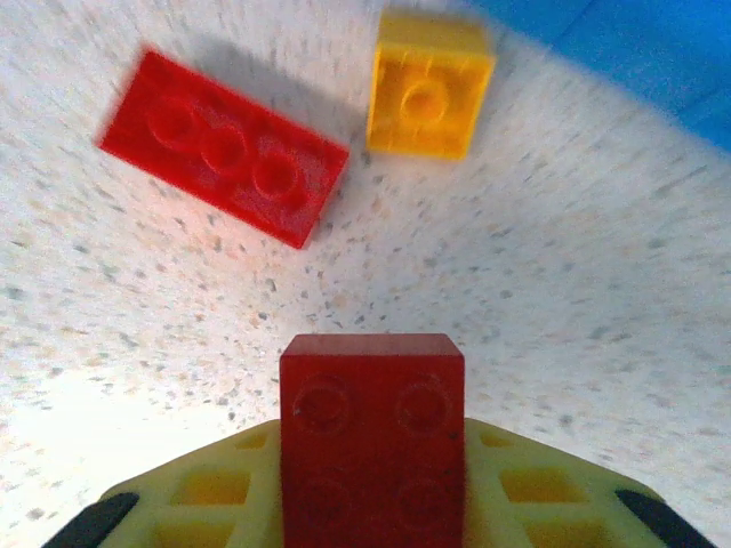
<question>If a strip of tape covers one side edge of the picture far enough to hide the yellow brick located at [435, 59] but not the red lego located at [184, 128], which edge is it on: left or right?</question>
<answer>Right.</answer>
<question>Cutting the print down the middle and keeping only the left piece, would you still have most of the red lego located at [184, 128]?</question>
<answer>Yes.</answer>
